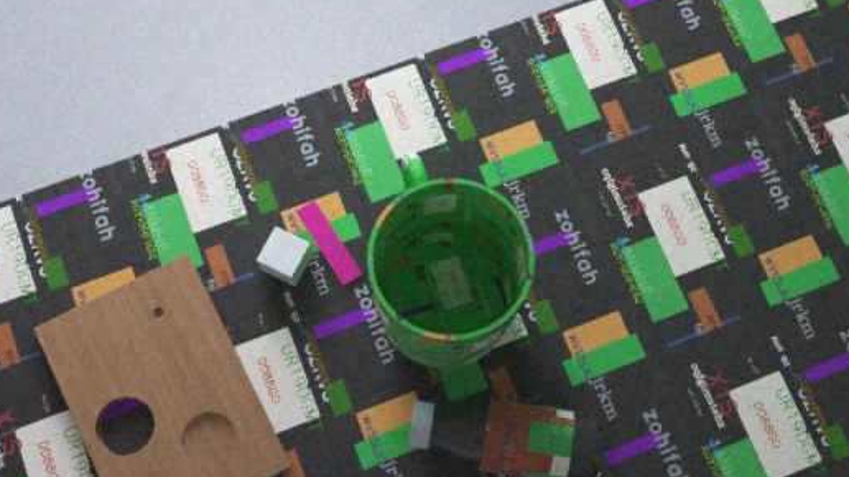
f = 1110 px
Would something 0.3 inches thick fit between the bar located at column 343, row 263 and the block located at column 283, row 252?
No
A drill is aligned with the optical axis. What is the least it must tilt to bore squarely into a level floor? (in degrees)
Around 15°
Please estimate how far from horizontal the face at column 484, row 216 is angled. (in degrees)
Around 89°
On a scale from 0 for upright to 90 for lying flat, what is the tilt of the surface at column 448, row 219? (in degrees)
Around 2°
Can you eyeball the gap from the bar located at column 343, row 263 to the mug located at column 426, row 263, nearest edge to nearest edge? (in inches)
Around 0.6 inches
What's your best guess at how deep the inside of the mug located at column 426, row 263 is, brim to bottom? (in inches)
Around 4.8 inches
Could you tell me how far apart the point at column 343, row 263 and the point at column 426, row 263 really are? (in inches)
Around 2.3 inches
